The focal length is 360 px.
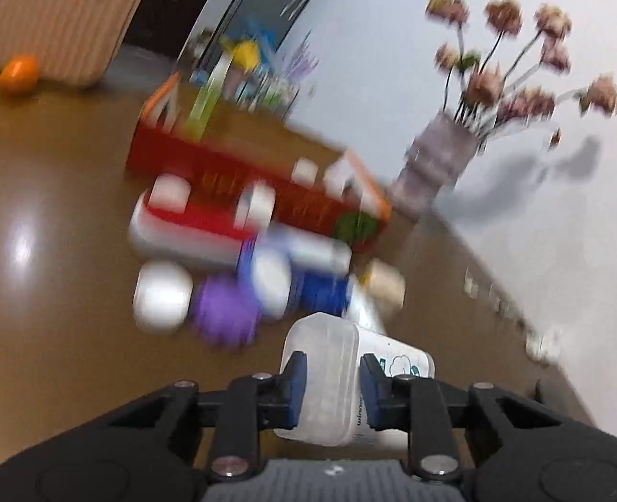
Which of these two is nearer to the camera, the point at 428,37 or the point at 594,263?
the point at 594,263

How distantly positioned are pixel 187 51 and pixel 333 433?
4.55m

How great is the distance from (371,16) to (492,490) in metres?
2.05

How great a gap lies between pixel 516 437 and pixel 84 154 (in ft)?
1.43

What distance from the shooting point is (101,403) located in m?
0.17

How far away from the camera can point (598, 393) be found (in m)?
0.49

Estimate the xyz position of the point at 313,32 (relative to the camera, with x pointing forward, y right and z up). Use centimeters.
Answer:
(219.4, 0.9, 154.2)

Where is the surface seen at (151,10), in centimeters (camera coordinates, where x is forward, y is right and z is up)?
(340.3, -200.5, 299.8)

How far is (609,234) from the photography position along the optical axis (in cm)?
54.7

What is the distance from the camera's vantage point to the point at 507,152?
809 mm

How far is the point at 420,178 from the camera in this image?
75.1 centimetres

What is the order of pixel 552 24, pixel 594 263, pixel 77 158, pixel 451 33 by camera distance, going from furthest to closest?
pixel 451 33, pixel 594 263, pixel 552 24, pixel 77 158

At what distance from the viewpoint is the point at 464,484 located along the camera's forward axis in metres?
0.05

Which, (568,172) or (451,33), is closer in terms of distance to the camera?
(568,172)

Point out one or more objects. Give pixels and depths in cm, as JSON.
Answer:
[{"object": "white cap", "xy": [163, 296], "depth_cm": 23.7}, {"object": "red lint brush", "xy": [184, 236], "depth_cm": 28.3}, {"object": "red cardboard box", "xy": [251, 183], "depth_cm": 38.9}, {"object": "blue lid", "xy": [323, 291], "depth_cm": 33.7}, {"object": "purple lid", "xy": [225, 313], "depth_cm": 25.2}]

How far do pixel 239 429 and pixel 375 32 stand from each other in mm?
1877

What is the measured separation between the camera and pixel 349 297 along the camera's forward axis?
1.135 ft

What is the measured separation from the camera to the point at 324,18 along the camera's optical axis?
2.12 meters
